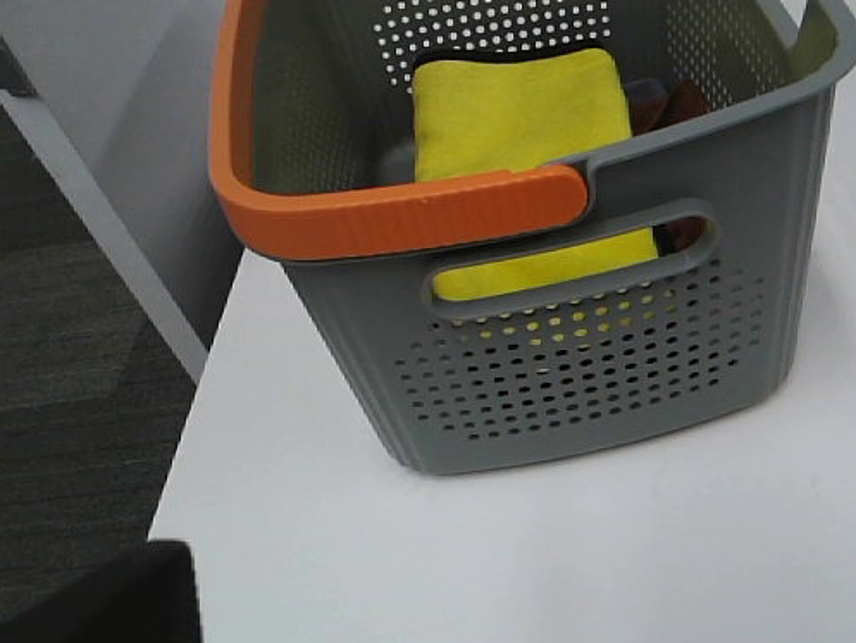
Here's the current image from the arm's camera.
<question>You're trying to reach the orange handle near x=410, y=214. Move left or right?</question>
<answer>Left.</answer>
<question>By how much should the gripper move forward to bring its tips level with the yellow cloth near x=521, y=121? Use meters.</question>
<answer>0.445 m.</answer>
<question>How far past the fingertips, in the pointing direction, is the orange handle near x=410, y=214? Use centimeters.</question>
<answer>18.8 cm.</answer>
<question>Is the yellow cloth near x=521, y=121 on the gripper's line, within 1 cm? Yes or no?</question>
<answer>No.</answer>
